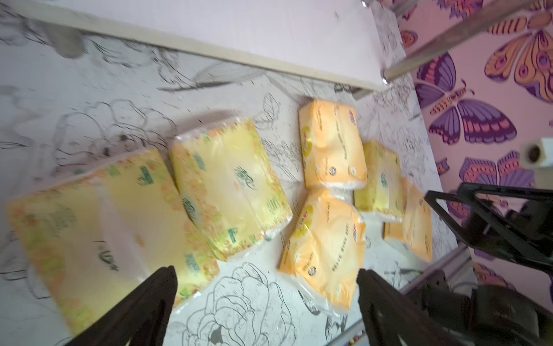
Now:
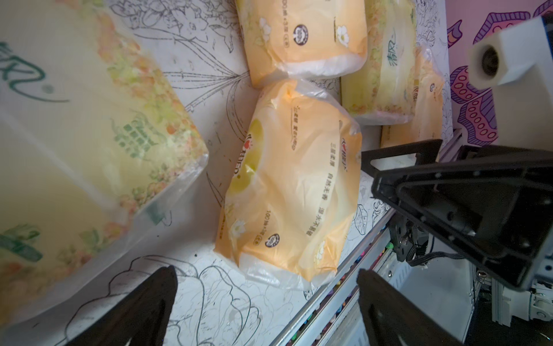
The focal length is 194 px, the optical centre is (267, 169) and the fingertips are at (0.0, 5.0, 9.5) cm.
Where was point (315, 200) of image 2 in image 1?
[337, 250]
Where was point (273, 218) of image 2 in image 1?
[314, 257]
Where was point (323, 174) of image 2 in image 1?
[341, 237]
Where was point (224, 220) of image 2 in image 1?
[287, 253]
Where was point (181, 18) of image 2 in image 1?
[280, 157]
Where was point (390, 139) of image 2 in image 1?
[390, 233]
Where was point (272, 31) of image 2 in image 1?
[320, 169]
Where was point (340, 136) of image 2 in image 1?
[351, 220]
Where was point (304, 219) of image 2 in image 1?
[330, 260]
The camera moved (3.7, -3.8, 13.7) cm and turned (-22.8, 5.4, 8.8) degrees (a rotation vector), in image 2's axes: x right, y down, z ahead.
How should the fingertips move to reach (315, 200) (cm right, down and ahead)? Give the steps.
In image 1: (337, 250)
Lens distortion: small, but non-square pixels can throw off triangulation
Estimated depth: about 12.7 cm
Right of the camera = (x - centre x) * depth / focal length = (315 - 267) * 12.7 / 194 = 3.1 cm
Down from the camera = (y - centre y) * depth / focal length = (200 - 169) * 12.7 / 194 = 2.0 cm
From the fingertips = (right, down, depth) - fingertips = (3.1, 2.0, 12.7) - (0.0, 5.0, 9.5) = (3.1, -3.0, 3.2) cm
Would the fingertips close on that exact spot? no
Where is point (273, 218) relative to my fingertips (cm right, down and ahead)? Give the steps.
In image 1: (314, 257)
Lens distortion: small, but non-square pixels can throw off triangulation
Estimated depth: about 12.1 cm
Right of the camera: about 0.4 cm
Down from the camera: about 2.9 cm
From the fingertips = (right, down, depth) - fingertips = (0.4, 2.9, 12.1) - (0.0, 5.0, 9.5) = (0.4, -2.1, 2.6) cm
Would the fingertips close on that exact spot? no
